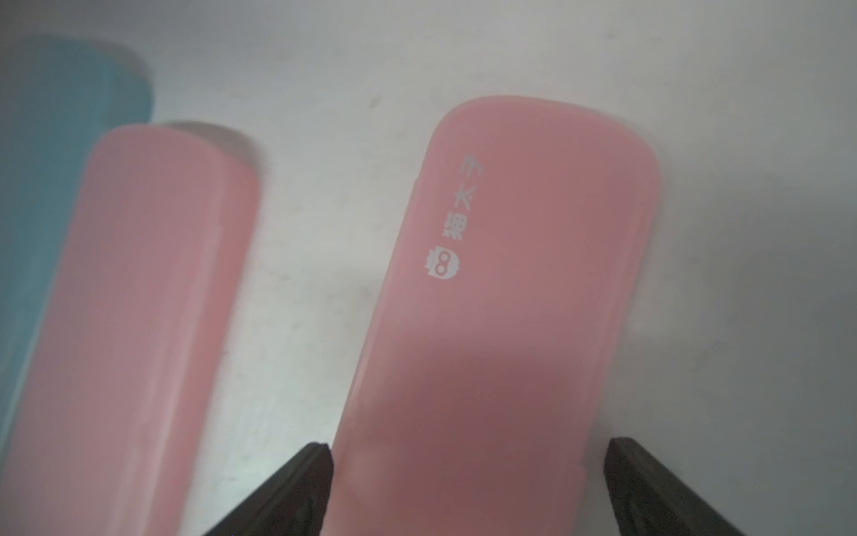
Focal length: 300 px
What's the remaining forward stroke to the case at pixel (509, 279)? 0.029 m.
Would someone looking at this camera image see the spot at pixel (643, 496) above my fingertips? No.
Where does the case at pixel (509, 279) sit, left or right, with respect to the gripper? Right.
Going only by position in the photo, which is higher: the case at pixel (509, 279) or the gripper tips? The case at pixel (509, 279).
